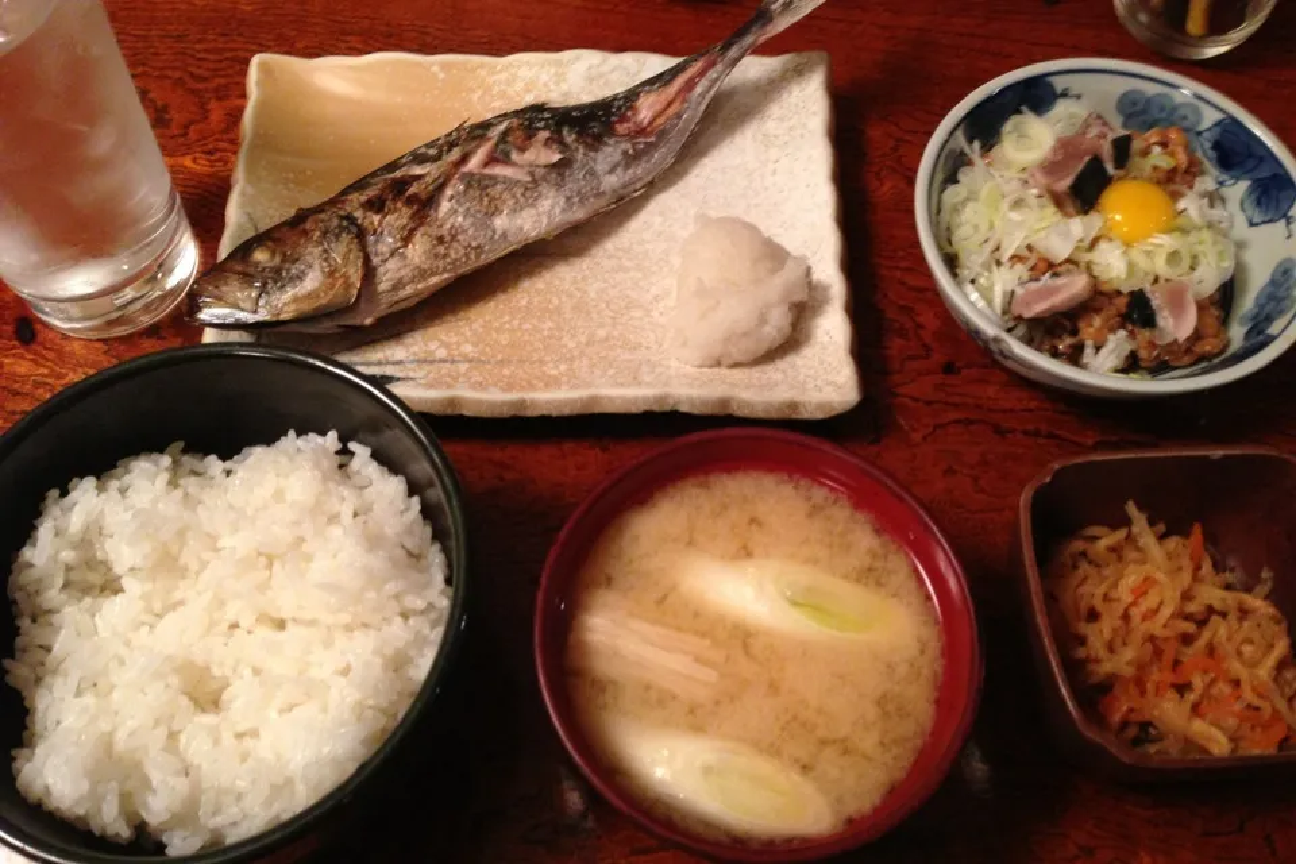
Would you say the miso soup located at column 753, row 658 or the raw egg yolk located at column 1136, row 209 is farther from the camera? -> raw egg yolk
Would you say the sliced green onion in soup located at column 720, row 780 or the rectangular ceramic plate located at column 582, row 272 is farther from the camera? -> rectangular ceramic plate
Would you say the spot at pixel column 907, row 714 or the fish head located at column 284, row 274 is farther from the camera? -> fish head located at column 284, row 274
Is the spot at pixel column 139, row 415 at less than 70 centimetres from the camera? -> Yes
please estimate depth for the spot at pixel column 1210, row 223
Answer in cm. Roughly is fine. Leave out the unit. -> 51
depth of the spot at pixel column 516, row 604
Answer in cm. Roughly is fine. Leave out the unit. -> 46
